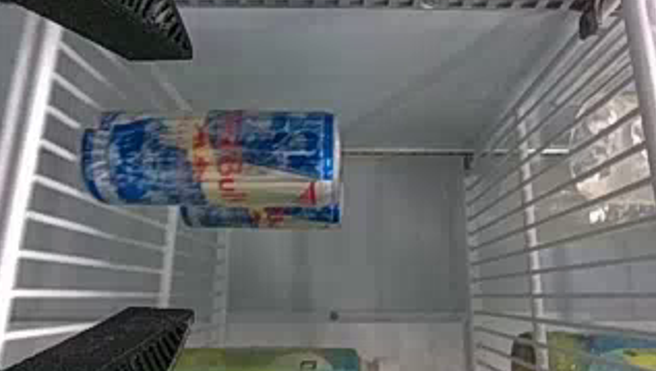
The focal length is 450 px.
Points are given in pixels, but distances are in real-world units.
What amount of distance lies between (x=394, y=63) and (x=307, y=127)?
122 millimetres

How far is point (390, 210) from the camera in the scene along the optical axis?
53.4 cm

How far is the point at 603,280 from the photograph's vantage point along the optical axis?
514mm

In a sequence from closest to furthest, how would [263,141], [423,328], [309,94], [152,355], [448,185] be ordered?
1. [152,355]
2. [263,141]
3. [309,94]
4. [423,328]
5. [448,185]

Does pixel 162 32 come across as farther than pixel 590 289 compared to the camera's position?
No

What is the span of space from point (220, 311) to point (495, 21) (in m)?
0.400

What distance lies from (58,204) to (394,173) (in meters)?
0.405

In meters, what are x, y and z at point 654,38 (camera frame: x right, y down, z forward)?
(0.148, -0.067, 0.192)

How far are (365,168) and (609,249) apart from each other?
12.28 inches

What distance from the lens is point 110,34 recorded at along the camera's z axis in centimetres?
15.1

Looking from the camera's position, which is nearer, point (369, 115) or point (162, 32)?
point (162, 32)

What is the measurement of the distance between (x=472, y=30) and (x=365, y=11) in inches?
2.78

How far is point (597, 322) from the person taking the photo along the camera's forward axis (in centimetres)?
50.1

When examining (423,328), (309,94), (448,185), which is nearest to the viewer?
(309,94)

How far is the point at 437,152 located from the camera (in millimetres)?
516

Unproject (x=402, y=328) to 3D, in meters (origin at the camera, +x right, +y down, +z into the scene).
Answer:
(0.082, 0.157, 0.491)

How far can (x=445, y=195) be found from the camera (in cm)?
53.3

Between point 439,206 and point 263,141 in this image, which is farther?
point 439,206

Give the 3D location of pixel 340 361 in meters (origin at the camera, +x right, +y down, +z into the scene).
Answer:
(0.010, 0.132, 0.337)

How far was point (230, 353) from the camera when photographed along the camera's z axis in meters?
0.343

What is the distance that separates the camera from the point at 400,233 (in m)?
0.528

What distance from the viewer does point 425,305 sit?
511mm

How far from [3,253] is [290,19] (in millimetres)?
187
